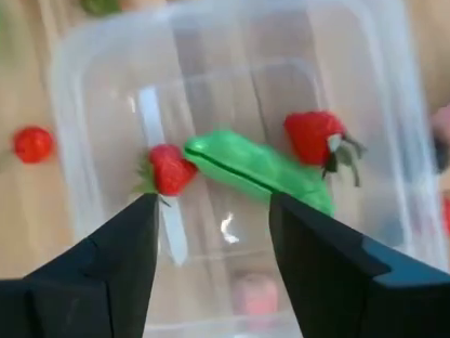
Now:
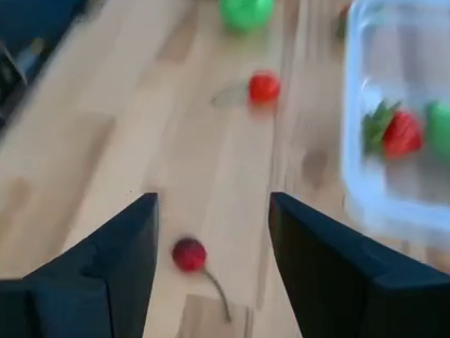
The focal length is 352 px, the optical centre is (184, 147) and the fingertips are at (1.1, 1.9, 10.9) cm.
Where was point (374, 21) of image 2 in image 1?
[96, 50]
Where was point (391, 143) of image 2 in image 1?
[163, 188]
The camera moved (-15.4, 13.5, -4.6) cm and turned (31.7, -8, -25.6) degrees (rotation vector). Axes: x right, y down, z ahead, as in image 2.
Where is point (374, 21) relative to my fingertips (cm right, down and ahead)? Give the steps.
In image 1: (96, 50)
Lens distortion: small
Corrected for the turn = (96, 50) rotated by (-31.7, 8, 25.6) degrees = (153, 226)
Disparity in x = 153 - 374 = -221 px
Pixels from centre = 153 - 184 = -31 px
Depth = (focal length * move right - pixels from centre * move ahead) / disparity = (352 * (-15.4) - (-31) * (-4.6)) / (-221) = (-5420.8 - 142.6) / (-221) = -5563.4 / (-221) = 25.2 cm
Right of the camera ~ 13.8 cm
Down from the camera ~ -9.1 cm
Offset = (right, down, depth) - fingertips = (13.8, -9.1, 25.2) - (1.1, 1.9, 10.9) = (12.7, -11.0, 14.3) cm
Between the fingers? no
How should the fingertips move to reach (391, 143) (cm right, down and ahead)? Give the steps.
In image 1: (163, 188)
Lens distortion: small
Corrected for the turn = (163, 188) rotated by (-31.7, 8, 25.6) degrees = (142, 411)
Disparity in y = 411 - 143 = 268 px
Pixels from centre = 411 - 147 = 264 px
Depth = (focal length * move down - pixels from centre * move ahead) / disparity = (352 * 13.5 - 264 * (-4.6)) / 268 = (4752 - (-1214.4)) / 268 = 5966.4 / 268 = 22.3 cm
Right of the camera ~ 13.3 cm
Down from the camera ~ -0.2 cm
Offset = (right, down, depth) - fingertips = (13.3, -0.2, 22.3) - (1.1, 1.9, 10.9) = (12.2, -2.1, 11.4) cm
Between the fingers? no
